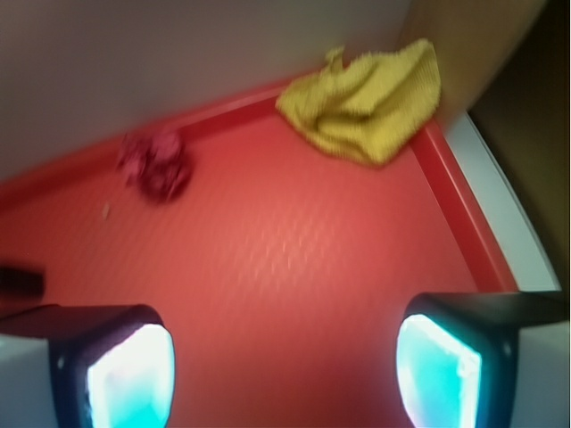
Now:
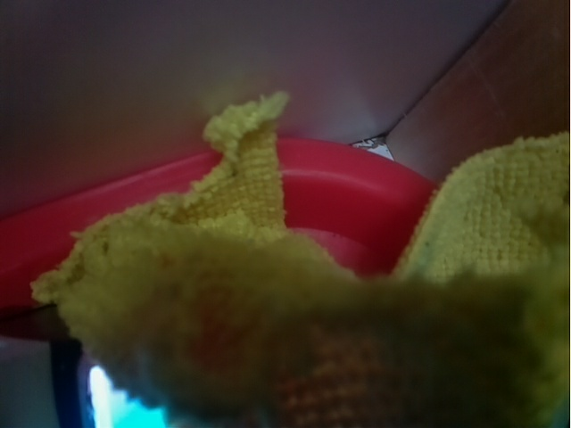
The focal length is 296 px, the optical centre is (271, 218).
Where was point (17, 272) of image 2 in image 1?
[274, 95]
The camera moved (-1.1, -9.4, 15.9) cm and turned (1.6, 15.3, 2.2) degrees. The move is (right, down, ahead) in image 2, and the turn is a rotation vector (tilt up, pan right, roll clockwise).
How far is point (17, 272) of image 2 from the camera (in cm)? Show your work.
Match in image 1: (274, 95)
Lens distortion: too large to triangulate
Estimated depth ~ 5.1 cm
